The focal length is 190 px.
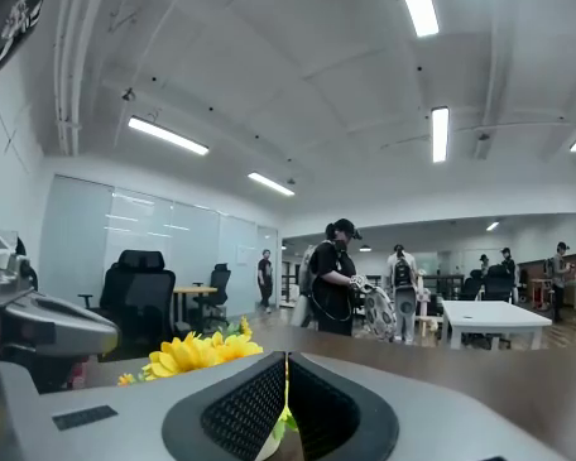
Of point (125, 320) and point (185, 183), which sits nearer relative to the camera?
point (125, 320)

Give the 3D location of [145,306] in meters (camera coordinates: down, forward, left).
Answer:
(0.563, 1.236, 1.133)

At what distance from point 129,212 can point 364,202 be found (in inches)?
193.38

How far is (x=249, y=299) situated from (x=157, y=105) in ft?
14.524

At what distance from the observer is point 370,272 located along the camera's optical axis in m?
5.676

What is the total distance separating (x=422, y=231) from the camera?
5156 mm

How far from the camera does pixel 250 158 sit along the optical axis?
4189 millimetres

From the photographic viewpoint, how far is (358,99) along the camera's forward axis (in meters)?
2.649

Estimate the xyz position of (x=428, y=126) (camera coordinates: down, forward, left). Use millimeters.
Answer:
(-1942, 2810, -2477)

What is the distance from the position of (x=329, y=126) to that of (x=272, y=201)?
9.051ft

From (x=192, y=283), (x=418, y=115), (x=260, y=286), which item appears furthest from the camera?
(x=260, y=286)

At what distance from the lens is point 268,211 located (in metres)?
5.439

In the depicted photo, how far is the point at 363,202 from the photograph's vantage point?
4.466m

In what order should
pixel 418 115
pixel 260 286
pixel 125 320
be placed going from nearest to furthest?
pixel 125 320 < pixel 418 115 < pixel 260 286

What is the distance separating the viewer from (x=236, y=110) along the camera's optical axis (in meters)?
3.026

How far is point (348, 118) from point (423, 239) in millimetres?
4309

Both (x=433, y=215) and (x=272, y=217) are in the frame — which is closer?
(x=433, y=215)

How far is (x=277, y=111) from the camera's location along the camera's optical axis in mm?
3076

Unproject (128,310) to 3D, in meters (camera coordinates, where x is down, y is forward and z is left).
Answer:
(0.566, 1.137, 1.235)

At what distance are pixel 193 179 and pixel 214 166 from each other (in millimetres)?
604

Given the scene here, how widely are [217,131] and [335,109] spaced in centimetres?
212.1

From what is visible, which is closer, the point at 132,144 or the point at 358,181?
the point at 132,144

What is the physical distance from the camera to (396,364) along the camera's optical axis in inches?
17.06
